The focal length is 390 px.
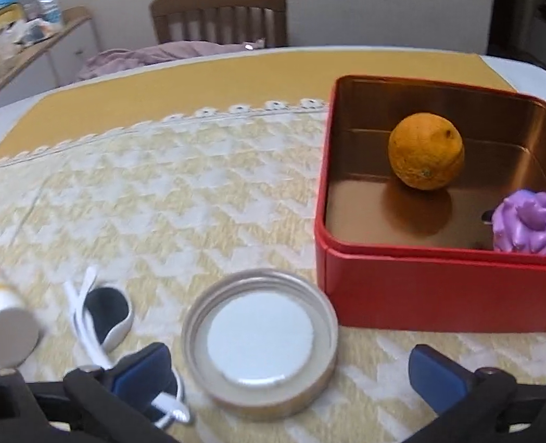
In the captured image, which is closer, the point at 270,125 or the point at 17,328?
the point at 17,328

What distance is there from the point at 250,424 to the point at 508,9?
3.291m

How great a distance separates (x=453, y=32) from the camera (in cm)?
108.9

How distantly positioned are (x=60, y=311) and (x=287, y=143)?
22.9 cm

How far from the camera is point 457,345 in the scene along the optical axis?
0.612 feet

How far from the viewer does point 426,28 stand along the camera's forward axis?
3.571ft

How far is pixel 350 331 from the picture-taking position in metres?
0.203

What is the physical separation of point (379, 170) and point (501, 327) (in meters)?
0.154

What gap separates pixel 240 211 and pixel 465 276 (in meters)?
0.167

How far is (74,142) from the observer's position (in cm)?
39.3

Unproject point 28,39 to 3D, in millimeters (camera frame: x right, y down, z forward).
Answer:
(-686, -525, 840)

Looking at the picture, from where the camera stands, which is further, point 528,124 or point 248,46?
point 248,46

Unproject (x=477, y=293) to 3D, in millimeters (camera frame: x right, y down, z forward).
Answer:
(98, 33, 166)

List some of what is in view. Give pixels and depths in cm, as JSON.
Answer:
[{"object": "cluttered side table", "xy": [9, 30], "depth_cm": 77.6}, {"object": "red tin", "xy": [467, 287], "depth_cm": 16.5}, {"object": "purple toy", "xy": [532, 223], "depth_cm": 17.4}, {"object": "round metal lid", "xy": [260, 342], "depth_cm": 18.2}, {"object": "wooden chair", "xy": [220, 14], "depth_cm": 102.9}]

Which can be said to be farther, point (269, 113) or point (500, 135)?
point (269, 113)

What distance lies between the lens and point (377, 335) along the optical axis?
0.651 feet

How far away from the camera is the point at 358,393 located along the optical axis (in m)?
0.176

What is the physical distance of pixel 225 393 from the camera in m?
0.166
